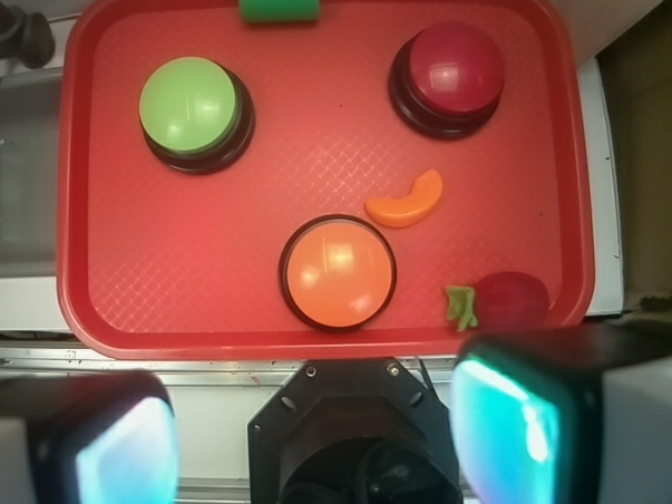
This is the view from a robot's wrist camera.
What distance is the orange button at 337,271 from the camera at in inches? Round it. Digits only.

10

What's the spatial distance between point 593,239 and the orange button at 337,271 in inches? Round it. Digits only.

9

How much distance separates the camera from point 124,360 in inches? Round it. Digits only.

10

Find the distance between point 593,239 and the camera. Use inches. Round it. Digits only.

12

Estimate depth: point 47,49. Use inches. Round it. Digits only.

11

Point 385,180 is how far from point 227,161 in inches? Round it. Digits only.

5

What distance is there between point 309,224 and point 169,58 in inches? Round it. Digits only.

7

